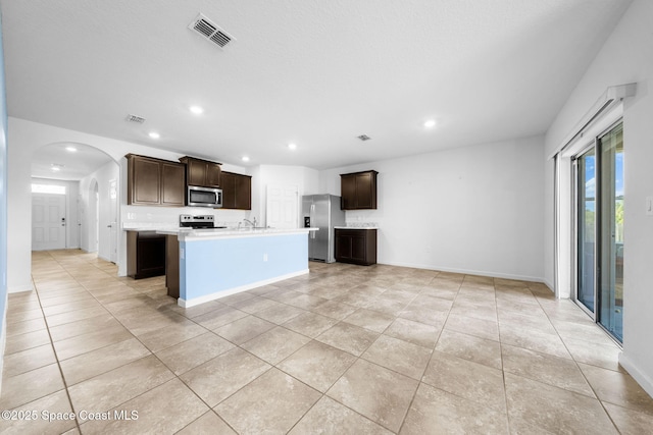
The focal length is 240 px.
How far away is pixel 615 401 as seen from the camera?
1.43 meters

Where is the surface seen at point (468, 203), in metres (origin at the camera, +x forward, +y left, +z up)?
(4.86, -2.92, 0.29)

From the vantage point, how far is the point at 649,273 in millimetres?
1514

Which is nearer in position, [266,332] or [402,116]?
[266,332]

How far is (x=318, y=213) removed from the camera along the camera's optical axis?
21.0ft

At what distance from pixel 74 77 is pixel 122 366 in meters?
2.93

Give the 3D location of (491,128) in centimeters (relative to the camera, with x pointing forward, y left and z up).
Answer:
(393, -273, 147)

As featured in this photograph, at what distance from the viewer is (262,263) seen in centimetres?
394

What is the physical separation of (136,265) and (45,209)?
7.76m

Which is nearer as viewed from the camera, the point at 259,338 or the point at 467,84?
the point at 259,338

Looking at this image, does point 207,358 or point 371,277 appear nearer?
point 207,358

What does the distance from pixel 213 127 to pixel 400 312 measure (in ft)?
12.9

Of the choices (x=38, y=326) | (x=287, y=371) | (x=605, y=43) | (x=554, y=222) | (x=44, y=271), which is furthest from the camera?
(x=44, y=271)

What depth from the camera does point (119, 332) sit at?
2266mm

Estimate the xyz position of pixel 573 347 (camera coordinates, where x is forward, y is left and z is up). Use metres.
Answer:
(2.05, -2.14, -1.13)

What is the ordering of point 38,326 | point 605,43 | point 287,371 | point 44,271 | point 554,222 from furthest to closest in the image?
point 44,271, point 554,222, point 38,326, point 605,43, point 287,371

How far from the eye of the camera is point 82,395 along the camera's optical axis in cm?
146

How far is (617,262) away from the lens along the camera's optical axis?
7.39 ft

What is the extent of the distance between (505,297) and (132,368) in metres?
4.28

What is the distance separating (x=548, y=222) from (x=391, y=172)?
10.1ft

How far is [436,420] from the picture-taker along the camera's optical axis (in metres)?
1.29

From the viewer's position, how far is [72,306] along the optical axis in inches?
117

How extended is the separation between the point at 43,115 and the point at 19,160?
0.81 m
